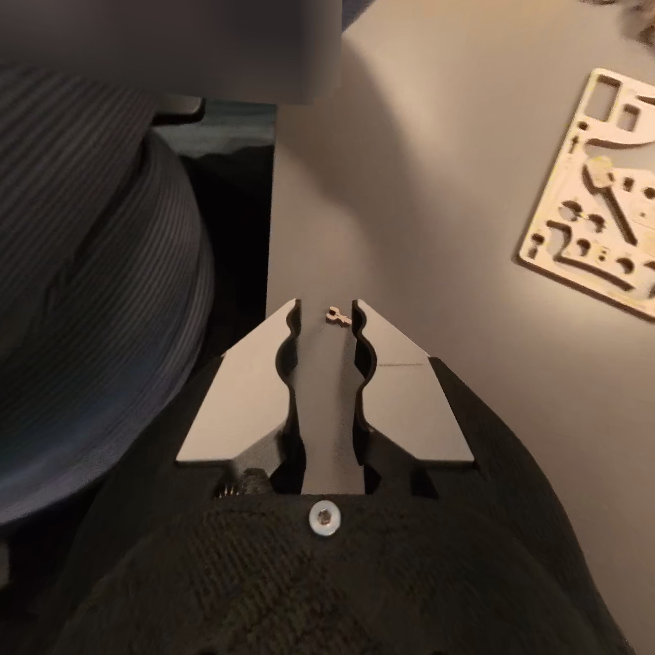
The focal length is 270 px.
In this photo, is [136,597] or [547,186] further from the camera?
[547,186]

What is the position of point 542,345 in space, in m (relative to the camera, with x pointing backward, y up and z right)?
(-0.162, -0.010, 0.126)

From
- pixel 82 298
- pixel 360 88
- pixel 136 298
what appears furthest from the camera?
pixel 360 88

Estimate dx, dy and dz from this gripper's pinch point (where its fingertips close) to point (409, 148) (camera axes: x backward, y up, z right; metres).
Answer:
(-0.038, 0.111, 0.057)

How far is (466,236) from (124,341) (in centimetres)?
21.2

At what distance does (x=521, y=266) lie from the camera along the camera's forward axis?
0.17m

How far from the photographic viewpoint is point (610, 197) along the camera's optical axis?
0.18 meters

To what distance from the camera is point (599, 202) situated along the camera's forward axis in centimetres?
18.0

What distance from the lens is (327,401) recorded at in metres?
0.16

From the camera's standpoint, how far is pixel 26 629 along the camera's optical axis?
20.1 centimetres

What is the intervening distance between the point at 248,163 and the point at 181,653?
1.184 ft

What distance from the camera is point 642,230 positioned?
0.17 meters

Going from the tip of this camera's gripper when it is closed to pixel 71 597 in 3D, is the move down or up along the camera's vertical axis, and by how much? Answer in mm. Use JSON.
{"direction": "down", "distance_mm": 57}

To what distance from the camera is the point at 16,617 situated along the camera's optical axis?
202mm

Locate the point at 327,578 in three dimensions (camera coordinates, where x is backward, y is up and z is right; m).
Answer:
(-0.043, -0.039, 0.000)

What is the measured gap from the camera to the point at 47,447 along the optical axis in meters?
0.14

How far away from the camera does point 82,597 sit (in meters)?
0.04

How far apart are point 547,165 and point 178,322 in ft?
0.88

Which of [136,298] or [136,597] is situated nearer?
[136,597]

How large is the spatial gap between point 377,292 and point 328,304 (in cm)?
3.1

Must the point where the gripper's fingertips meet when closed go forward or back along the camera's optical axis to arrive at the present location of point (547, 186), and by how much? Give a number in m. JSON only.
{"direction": "forward", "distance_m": 0.027}

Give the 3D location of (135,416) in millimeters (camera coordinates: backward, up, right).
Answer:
(-170, -55, -118)

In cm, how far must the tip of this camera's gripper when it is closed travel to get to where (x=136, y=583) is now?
12.6

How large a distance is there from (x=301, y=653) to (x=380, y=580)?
14mm

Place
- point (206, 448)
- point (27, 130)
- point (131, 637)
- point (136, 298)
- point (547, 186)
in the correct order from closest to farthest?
point (131, 637) → point (206, 448) → point (27, 130) → point (136, 298) → point (547, 186)

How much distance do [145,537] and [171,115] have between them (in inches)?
16.08
